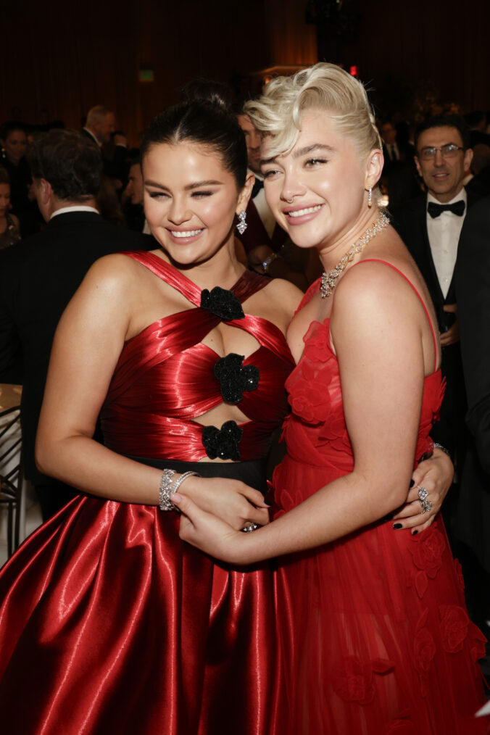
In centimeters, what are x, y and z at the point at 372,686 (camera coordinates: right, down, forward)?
(23, 57, 129)

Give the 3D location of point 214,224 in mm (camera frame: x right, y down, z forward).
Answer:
(-65, -311, 1568)

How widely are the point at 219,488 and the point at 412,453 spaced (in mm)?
402

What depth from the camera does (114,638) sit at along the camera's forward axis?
4.61ft

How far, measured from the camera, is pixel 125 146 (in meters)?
9.30

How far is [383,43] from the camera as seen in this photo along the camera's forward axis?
1439cm

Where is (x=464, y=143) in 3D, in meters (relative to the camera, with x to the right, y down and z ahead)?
(1.31, -1.34, 4.31)

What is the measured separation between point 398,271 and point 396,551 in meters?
0.54

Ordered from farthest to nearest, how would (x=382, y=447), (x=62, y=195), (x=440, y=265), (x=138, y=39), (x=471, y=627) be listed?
1. (x=138, y=39)
2. (x=440, y=265)
3. (x=62, y=195)
4. (x=471, y=627)
5. (x=382, y=447)

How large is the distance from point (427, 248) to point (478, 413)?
8.95 feet

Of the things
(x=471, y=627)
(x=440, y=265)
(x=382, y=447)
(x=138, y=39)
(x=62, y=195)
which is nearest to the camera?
(x=382, y=447)

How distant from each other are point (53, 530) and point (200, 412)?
1.43 ft

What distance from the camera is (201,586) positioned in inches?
58.3

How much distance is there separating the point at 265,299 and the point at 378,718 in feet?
3.07

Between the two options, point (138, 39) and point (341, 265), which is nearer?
point (341, 265)

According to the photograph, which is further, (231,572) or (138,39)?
(138,39)

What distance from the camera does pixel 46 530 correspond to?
1.63 metres

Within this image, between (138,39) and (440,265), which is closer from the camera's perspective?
(440,265)

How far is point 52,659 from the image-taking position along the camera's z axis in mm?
1374

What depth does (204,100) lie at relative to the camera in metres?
1.64

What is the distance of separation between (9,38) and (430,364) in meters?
14.0

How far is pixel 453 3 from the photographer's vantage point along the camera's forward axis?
13164mm

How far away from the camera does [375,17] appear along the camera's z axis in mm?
14445
